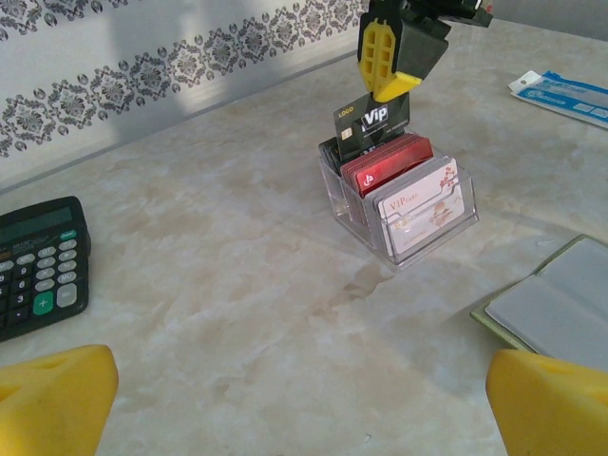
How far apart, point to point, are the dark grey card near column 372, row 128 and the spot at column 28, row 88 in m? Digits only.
0.47
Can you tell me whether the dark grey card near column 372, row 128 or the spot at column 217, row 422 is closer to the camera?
spot at column 217, row 422
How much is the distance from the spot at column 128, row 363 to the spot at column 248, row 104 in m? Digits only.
0.44
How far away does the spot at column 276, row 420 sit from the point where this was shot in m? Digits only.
0.26
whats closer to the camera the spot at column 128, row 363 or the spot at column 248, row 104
spot at column 128, row 363
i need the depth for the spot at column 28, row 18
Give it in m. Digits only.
0.46
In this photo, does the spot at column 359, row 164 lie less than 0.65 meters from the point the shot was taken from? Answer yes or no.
Yes.
